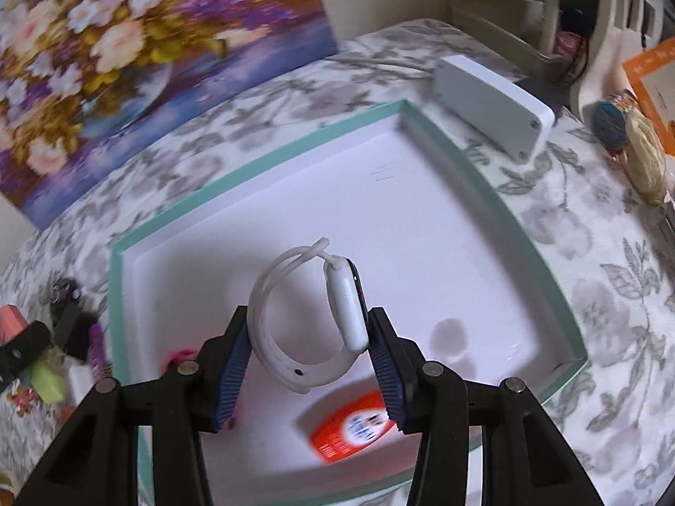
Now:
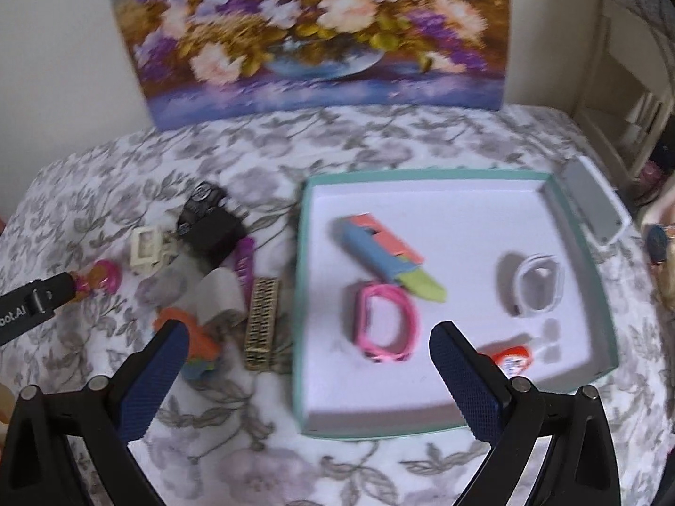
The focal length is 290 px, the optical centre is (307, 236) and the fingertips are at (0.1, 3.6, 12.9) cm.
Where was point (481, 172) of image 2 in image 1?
[301, 144]
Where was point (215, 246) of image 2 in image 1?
[69, 343]
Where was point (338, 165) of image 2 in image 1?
[150, 213]
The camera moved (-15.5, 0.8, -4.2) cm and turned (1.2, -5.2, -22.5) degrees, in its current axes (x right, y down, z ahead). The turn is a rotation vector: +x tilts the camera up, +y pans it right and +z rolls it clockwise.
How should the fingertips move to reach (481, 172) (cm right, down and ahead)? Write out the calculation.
Match in image 1: (301, 144)
Lens distortion: too large to triangulate
Depth by eye ≈ 26.4 cm
Right of the camera ≈ 18.7 cm
Down from the camera ≈ -6.8 cm
From the fingertips = (right, down, depth) − fingertips = (18.7, -6.8, 26.4) − (0.1, 3.6, 12.9) = (18.6, -10.4, 13.5) cm
Between the fingers? no
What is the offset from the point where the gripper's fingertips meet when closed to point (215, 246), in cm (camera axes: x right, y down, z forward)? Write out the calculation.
Match in image 1: (69, 343)
Lens distortion: too large to triangulate
Depth by eye ≈ 26.5 cm
Right of the camera ≈ -8.7 cm
Down from the camera ≈ 1.0 cm
From the fingertips = (right, down, depth) − fingertips = (-8.7, 1.0, 26.5) − (0.1, 3.6, 12.9) = (-8.8, -2.6, 13.6) cm
Between the fingers? no
